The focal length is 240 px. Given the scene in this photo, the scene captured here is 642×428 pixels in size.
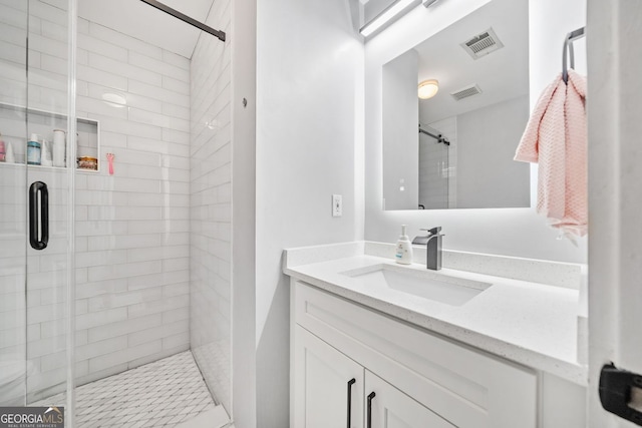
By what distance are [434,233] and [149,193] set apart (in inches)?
80.7

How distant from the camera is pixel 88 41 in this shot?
1.68 metres

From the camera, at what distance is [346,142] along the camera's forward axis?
142 cm

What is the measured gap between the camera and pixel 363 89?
154 cm

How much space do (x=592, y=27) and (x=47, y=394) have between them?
2.05 m

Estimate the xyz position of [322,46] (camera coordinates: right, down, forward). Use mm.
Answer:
(8, -889, 1286)

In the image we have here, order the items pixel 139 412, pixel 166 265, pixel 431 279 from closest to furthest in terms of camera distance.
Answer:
1. pixel 431 279
2. pixel 139 412
3. pixel 166 265

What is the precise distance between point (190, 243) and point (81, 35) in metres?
1.61

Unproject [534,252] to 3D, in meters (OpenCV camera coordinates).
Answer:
(0.78, 0.14, 0.89)

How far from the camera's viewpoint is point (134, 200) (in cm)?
185

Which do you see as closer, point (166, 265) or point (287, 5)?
point (287, 5)

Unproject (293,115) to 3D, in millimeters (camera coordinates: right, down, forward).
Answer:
(-132, -470, 1160)

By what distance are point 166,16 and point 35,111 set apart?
0.99 meters

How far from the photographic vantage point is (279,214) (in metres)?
1.10

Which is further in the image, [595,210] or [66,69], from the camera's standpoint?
[66,69]

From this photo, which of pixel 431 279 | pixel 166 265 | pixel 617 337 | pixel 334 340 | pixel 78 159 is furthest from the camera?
pixel 166 265

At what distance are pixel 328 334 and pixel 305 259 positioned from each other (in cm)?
37

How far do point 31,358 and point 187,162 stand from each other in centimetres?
148

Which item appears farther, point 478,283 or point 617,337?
point 478,283

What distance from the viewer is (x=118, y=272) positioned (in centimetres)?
178

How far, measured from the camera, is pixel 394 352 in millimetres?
667

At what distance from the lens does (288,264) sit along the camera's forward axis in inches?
43.2

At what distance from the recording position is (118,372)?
1741 mm
